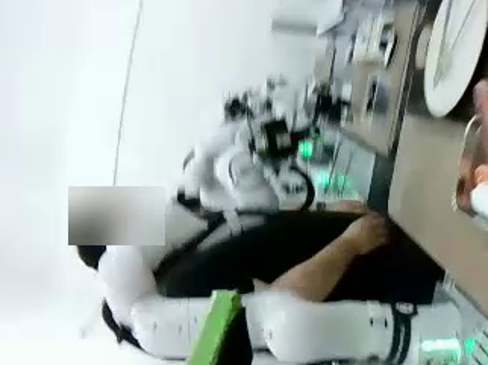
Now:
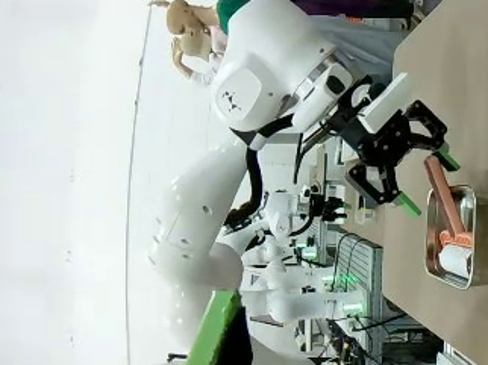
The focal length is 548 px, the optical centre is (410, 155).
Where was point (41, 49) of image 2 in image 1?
out of view
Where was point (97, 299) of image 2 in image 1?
[85, 174]
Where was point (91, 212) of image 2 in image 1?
[89, 85]
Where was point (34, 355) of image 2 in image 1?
[15, 227]
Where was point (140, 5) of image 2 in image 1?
out of view
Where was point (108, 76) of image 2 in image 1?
out of view
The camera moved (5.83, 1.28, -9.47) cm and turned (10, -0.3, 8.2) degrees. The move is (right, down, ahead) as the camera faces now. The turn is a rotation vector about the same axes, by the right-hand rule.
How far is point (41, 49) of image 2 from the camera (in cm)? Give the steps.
Same point in image 1: out of view, so can't triangulate
Estimated depth ≈ 374.1 cm
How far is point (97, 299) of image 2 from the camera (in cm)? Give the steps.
Same point in image 1: (85, 174)
Lens distortion: too large to triangulate
Estimated depth ≈ 382.1 cm
